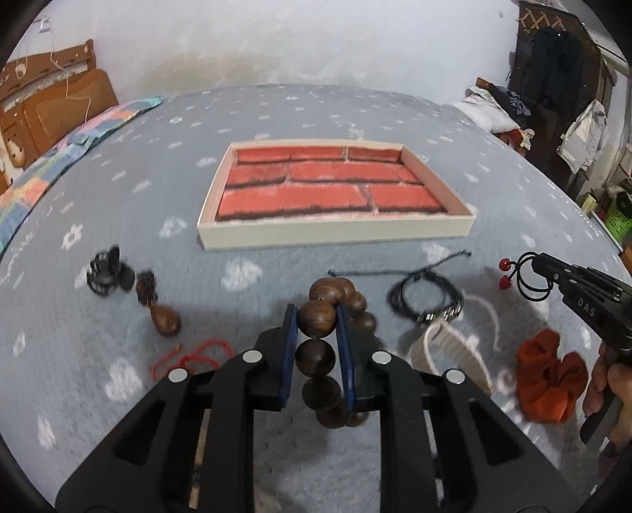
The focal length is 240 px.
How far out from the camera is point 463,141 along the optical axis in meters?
0.664

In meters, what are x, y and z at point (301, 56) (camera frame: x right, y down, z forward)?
(-0.081, -1.148, 1.095)

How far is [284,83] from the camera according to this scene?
1.207 metres

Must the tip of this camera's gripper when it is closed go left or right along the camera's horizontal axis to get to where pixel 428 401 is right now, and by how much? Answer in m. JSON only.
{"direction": "right", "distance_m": 0.034}

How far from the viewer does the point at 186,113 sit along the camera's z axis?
0.716 metres

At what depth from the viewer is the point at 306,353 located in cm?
10.2

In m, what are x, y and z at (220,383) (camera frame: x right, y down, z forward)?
(-0.028, 0.039, 0.061)

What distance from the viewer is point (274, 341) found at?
0.284ft

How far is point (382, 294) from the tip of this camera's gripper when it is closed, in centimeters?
10.6

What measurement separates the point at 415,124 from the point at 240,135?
0.589 m

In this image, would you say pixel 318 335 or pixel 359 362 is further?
pixel 318 335

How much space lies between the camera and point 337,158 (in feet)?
1.410

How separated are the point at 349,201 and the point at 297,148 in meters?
0.166

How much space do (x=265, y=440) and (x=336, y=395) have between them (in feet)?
0.234

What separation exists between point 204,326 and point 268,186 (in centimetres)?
22.6

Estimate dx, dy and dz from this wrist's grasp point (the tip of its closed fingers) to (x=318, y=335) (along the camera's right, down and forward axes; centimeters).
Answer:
(0.2, 0.4, -2.0)

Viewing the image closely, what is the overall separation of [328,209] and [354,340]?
0.239 metres

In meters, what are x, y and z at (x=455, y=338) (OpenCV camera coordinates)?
(0.112, 0.069, 0.165)

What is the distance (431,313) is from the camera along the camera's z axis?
186 mm

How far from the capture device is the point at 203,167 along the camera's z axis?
1.269 ft

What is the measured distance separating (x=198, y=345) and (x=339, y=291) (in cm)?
12.5

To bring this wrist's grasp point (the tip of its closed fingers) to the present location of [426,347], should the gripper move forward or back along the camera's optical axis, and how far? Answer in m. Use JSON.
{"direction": "forward", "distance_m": 0.021}

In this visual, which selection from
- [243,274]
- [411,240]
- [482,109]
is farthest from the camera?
[482,109]

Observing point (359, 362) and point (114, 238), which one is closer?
point (359, 362)

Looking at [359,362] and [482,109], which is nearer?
[359,362]

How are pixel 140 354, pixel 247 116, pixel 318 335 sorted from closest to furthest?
pixel 318 335, pixel 140 354, pixel 247 116

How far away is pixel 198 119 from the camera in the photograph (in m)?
0.637
